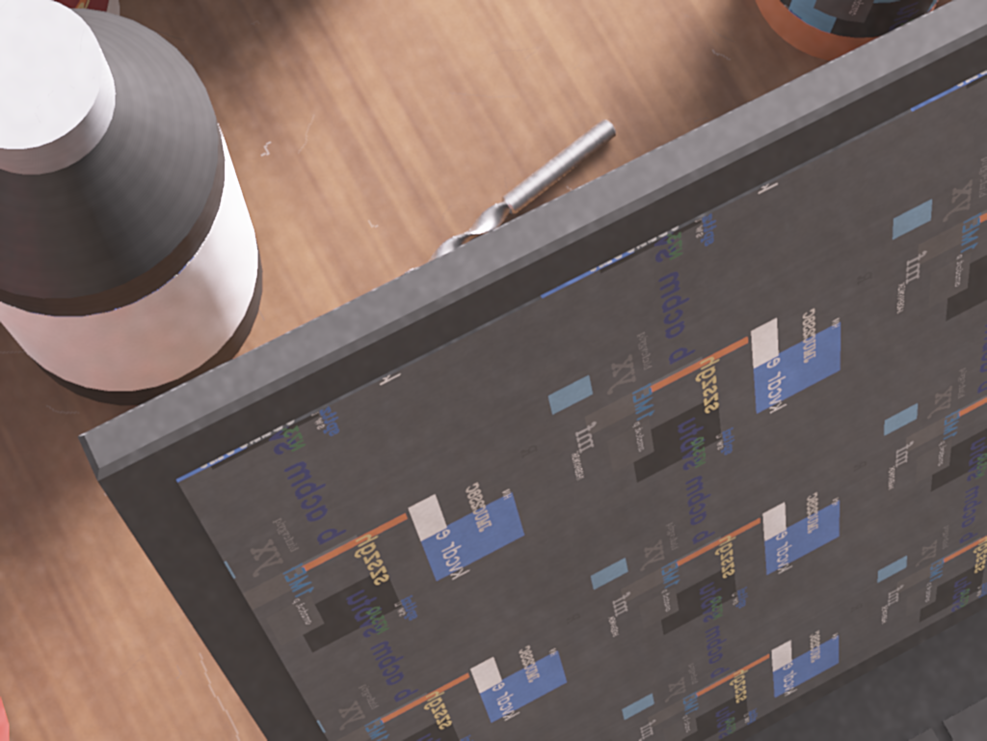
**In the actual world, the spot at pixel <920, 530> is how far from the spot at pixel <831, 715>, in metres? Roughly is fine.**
About 0.07 m

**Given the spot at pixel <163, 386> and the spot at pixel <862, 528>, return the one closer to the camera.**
The spot at pixel <862, 528>

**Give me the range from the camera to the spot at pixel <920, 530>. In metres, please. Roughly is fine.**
About 0.39 m

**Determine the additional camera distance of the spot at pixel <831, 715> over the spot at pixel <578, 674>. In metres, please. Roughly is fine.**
About 0.07 m

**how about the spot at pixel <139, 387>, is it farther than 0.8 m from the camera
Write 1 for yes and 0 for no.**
0

